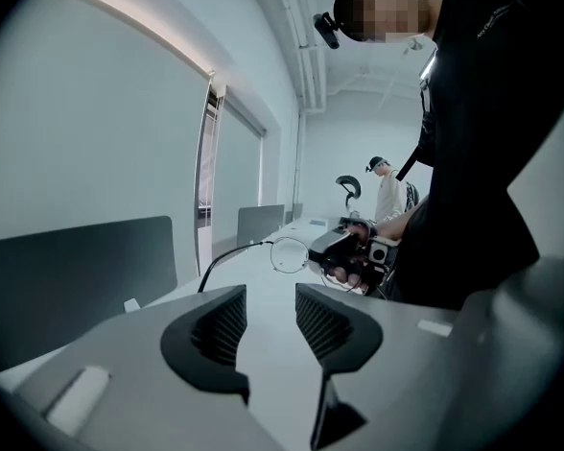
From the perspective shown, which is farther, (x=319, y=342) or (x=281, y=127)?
(x=281, y=127)

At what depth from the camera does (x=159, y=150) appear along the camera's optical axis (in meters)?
0.384

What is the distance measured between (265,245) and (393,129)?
2.837m

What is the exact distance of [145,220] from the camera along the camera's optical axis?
0.860 ft

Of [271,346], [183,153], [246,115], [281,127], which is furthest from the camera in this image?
[281,127]

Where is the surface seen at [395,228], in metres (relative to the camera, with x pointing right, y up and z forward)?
(0.216, -0.009, 0.237)

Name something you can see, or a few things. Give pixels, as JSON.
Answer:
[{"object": "glasses", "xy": [290, 254]}]

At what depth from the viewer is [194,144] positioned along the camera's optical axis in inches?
21.11

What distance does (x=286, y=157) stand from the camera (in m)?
1.556

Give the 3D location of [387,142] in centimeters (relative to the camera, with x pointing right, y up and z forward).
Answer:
(180.8, 137.2, 192.3)

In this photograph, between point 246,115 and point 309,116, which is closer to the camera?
point 246,115

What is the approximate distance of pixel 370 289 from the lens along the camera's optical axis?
0.213 metres

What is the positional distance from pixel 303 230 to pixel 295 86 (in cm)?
194.8

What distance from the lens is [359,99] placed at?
6.039 feet

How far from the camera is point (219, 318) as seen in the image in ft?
0.243

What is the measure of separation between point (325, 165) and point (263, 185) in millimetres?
1411

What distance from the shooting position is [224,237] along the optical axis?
3.131 ft

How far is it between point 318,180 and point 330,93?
1581 mm
